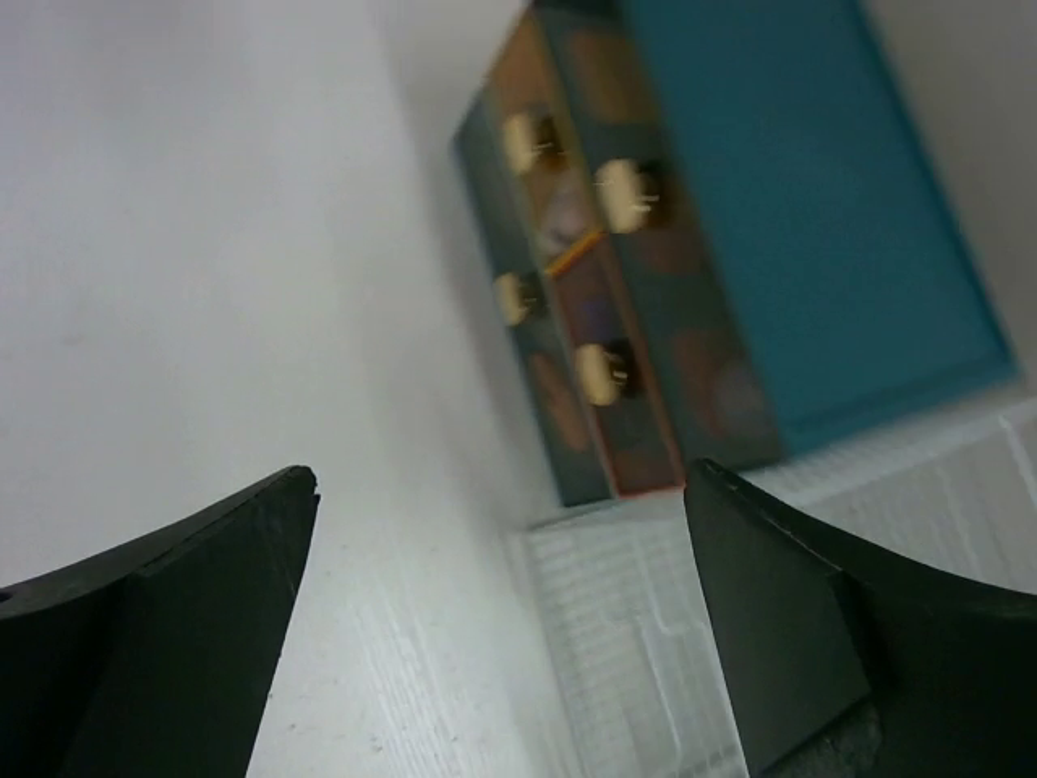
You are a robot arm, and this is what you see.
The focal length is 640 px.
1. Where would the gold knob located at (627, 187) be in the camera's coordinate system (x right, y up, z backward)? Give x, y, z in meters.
[0.057, 0.110, -0.341]
